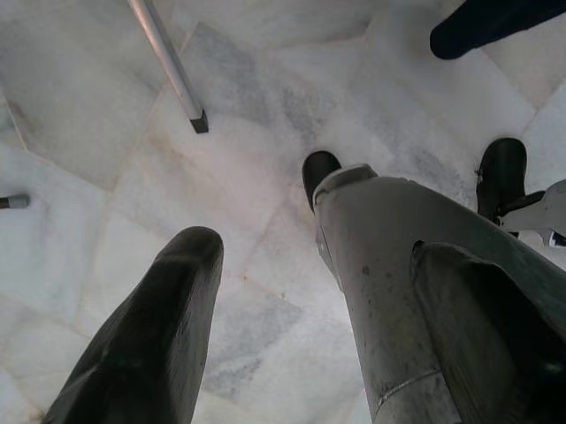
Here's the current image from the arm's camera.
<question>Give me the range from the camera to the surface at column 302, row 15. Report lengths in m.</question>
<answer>0.582 m</answer>
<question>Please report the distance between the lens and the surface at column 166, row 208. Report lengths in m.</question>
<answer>0.649 m</answer>
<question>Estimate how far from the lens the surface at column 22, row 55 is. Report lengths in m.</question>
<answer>0.609 m</answer>
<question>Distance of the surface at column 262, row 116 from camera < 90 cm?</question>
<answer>yes</answer>
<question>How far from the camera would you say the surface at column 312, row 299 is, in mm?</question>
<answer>668 mm</answer>
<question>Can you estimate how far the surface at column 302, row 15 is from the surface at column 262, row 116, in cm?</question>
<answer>17.4 cm</answer>
